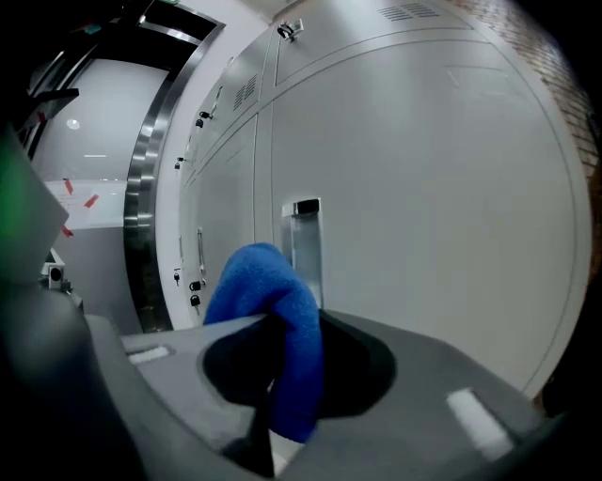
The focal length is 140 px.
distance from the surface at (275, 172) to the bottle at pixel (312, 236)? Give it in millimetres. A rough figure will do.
bottle not visible
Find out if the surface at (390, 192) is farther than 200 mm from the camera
no
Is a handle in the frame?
yes
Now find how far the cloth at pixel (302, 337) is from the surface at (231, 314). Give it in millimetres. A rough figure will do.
47
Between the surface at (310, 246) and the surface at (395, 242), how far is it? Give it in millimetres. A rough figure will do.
65
